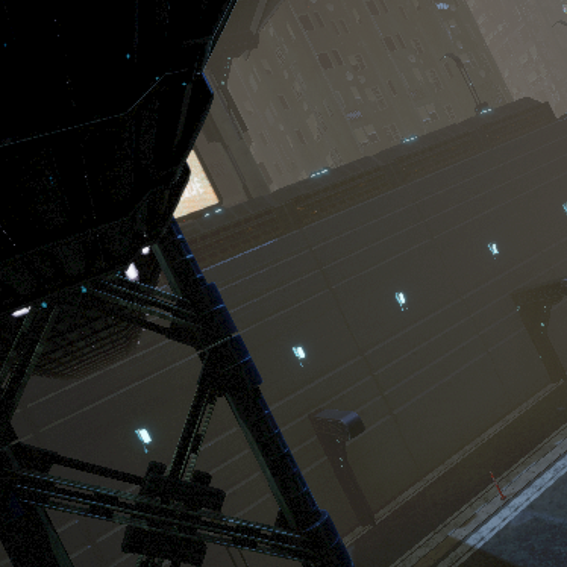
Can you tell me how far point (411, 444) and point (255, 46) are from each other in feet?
71.2

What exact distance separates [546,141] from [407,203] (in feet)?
33.6

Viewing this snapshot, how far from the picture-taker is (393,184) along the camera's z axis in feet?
76.0

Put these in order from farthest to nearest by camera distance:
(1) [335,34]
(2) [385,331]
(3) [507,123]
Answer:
1. (1) [335,34]
2. (3) [507,123]
3. (2) [385,331]

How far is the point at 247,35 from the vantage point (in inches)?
1032

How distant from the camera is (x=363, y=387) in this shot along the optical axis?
2010cm

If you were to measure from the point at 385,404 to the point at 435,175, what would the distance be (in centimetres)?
1134

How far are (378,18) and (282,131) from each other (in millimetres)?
10909

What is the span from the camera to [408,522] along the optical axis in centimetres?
1737

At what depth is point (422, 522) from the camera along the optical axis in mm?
16912

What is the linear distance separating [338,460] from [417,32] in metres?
36.0

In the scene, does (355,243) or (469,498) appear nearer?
(469,498)

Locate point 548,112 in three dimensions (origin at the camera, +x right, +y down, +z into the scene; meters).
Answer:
(15.26, -9.76, 27.37)

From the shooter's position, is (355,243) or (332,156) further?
(332,156)

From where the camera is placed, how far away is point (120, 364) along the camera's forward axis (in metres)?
17.6

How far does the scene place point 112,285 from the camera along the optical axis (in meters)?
5.34

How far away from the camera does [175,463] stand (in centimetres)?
522

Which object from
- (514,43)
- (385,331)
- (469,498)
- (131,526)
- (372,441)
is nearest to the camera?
(131,526)

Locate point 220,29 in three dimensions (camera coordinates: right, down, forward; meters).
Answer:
(-0.29, -1.19, 2.37)

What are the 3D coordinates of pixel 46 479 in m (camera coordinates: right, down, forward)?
(-2.28, 1.91, 4.78)

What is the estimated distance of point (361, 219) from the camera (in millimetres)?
21741

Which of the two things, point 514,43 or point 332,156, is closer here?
point 332,156

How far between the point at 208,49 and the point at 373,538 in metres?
18.9
